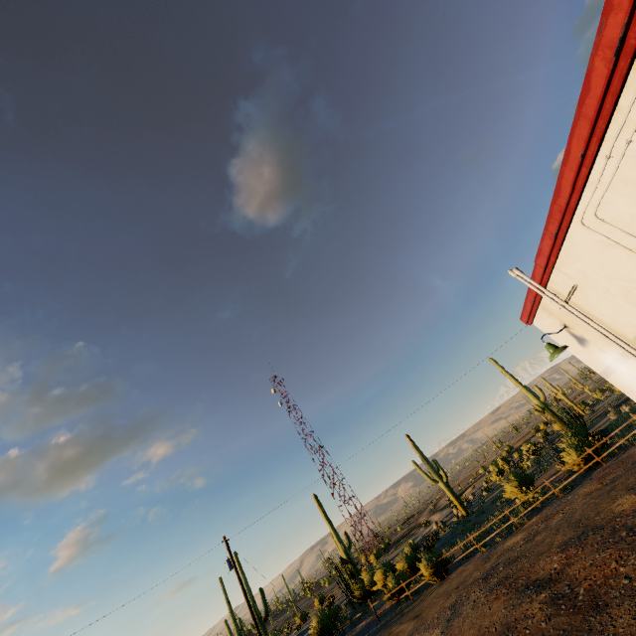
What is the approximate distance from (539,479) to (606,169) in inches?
1196

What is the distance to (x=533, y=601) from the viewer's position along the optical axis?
336 inches

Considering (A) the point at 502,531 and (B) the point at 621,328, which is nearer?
(B) the point at 621,328

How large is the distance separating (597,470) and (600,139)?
19443 millimetres

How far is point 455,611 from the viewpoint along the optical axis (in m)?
11.8

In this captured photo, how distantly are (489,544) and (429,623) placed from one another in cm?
634

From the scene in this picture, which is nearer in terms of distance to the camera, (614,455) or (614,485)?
(614,485)

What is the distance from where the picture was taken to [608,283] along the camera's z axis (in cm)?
429

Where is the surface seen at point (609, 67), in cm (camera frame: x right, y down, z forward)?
(215, -185, 234)

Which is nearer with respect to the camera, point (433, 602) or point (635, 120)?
point (635, 120)

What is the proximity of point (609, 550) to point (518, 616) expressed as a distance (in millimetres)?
2927

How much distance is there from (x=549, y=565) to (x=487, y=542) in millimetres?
8952

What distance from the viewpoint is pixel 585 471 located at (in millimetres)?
17359

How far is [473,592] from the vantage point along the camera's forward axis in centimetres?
1216

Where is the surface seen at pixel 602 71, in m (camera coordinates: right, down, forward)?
(2.15, -1.86, 2.40)

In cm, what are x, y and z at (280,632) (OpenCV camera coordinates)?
(-781, 6596, 6669)

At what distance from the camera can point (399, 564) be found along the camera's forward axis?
24031 mm

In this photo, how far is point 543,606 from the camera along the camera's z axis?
26.2 feet

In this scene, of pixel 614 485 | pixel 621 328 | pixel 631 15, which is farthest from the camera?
pixel 614 485

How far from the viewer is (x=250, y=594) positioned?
28.4 metres

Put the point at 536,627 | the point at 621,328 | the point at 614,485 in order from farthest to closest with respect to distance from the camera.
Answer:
the point at 614,485 → the point at 536,627 → the point at 621,328

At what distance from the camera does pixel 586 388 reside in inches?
2153

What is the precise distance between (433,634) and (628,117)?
1549 cm
